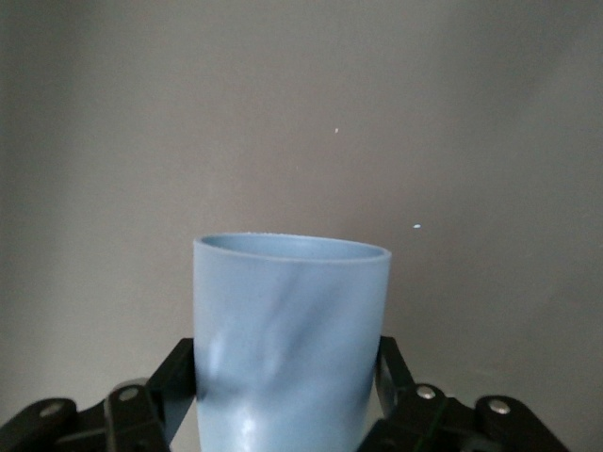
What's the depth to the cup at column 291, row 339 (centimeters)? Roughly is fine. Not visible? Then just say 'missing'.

Approx. 13 centimeters

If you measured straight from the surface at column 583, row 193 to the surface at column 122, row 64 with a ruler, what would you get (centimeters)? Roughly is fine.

Approx. 54 centimeters

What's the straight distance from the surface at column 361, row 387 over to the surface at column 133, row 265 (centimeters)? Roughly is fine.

Approx. 46 centimeters

